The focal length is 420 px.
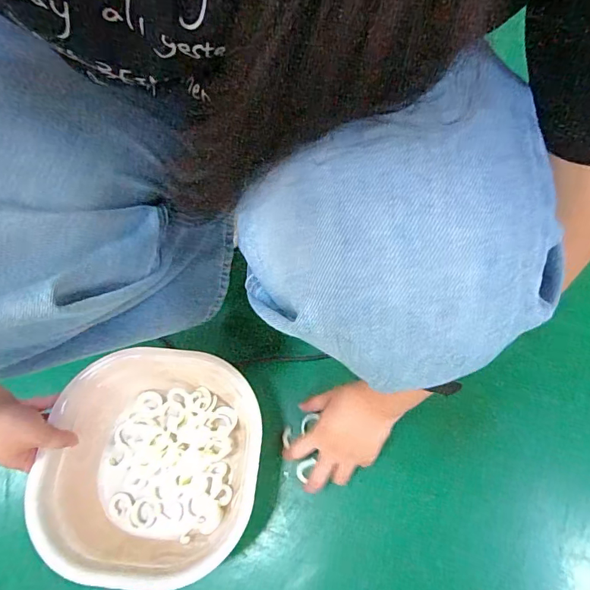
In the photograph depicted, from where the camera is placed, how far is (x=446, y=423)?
0.532m

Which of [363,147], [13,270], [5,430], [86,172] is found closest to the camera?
[363,147]

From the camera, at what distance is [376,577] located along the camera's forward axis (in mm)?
471

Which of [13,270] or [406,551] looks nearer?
[13,270]

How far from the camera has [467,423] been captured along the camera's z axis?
0.529m

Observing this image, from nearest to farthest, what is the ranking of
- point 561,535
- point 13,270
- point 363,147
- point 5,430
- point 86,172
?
point 363,147 < point 13,270 < point 86,172 < point 5,430 < point 561,535

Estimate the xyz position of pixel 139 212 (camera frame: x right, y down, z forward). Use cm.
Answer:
(-10.9, -5.8, 30.8)

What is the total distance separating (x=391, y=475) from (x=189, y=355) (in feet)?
0.954

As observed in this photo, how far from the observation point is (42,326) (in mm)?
263

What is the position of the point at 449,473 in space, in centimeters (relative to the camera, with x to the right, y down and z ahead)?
(19.4, 22.3, 51.2)

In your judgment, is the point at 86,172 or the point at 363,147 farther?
the point at 86,172

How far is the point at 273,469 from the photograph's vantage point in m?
0.527

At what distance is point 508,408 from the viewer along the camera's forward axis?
1.745 feet

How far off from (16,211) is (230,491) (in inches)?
15.82

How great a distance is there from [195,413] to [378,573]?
287 millimetres

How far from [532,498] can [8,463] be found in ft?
1.899

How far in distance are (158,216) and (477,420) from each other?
1.489 feet

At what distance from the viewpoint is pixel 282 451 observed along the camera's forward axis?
1.738ft

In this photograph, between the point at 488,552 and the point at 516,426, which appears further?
the point at 516,426

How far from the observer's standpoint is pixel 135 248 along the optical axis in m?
0.301

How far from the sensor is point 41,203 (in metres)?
0.252

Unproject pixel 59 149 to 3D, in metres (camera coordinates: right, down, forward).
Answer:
(-0.143, -0.088, 0.268)

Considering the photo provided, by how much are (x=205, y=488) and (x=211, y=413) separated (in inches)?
3.48
